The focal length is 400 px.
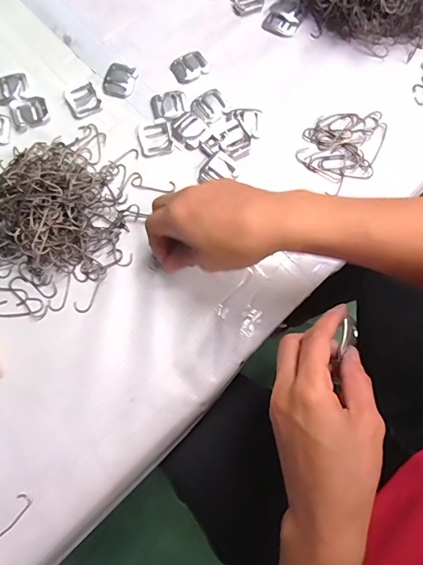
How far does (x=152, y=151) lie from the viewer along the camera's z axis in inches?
15.26

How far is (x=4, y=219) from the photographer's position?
336mm

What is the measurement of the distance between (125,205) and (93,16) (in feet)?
0.75

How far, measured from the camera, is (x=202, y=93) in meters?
0.40

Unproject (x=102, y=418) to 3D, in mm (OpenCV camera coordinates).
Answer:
(-87, 109, 323)

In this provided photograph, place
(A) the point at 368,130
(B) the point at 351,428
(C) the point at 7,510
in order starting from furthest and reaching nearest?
(A) the point at 368,130 > (C) the point at 7,510 > (B) the point at 351,428

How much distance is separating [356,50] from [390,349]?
31.1cm

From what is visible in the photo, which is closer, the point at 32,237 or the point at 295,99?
the point at 32,237

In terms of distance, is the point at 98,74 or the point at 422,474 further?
the point at 98,74

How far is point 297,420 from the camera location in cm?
23.7

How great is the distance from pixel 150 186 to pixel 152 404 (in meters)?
0.20

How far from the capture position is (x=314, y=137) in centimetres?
39.2

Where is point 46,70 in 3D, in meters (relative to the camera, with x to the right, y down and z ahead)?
(-0.168, -0.216, 0.411)

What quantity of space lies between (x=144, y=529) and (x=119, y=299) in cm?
89.7

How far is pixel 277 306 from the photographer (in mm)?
355

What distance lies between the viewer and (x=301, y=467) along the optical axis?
237mm

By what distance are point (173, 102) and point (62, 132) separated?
0.368 feet

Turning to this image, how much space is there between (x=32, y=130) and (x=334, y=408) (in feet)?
1.21

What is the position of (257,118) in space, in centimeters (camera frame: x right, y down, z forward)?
(4.5, -16.1, 39.6)

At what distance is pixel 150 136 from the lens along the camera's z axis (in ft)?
1.28

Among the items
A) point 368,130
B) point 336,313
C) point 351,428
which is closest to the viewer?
point 351,428

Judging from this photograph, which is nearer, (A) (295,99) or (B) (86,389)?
(B) (86,389)

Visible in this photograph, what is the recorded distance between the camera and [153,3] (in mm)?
437
